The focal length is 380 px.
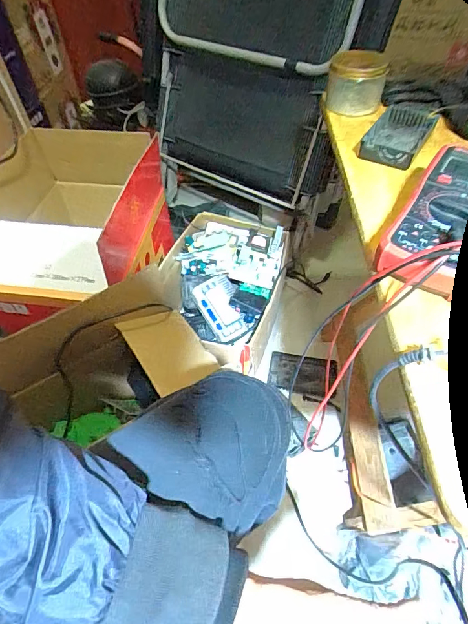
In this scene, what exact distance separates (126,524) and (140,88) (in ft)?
3.922

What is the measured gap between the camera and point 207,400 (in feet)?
1.188

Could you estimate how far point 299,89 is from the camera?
32.67 inches

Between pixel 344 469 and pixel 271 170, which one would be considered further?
pixel 271 170

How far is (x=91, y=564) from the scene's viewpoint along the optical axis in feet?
0.791

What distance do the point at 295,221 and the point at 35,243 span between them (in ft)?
2.121

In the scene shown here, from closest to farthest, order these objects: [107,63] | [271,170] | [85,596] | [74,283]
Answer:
[85,596], [74,283], [271,170], [107,63]

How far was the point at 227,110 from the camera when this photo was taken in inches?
37.43

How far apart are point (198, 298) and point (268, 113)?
1.537 ft

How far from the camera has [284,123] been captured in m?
0.892

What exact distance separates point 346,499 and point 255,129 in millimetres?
858

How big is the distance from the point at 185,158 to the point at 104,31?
0.509 m

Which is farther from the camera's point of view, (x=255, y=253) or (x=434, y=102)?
(x=255, y=253)

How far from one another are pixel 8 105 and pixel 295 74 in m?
0.595

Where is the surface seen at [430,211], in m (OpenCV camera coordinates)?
(0.186, -0.095, 0.363)

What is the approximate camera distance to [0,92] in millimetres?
764

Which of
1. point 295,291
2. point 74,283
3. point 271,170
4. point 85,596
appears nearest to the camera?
point 85,596

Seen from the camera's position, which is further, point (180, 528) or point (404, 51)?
point (404, 51)

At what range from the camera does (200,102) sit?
3.211 feet

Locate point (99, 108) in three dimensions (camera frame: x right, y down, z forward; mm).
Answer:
(-448, -678, 1282)

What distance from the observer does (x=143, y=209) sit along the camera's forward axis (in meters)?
0.763

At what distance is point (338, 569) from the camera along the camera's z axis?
0.652m

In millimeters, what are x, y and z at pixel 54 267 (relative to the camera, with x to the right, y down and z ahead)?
(-344, -86, 736)
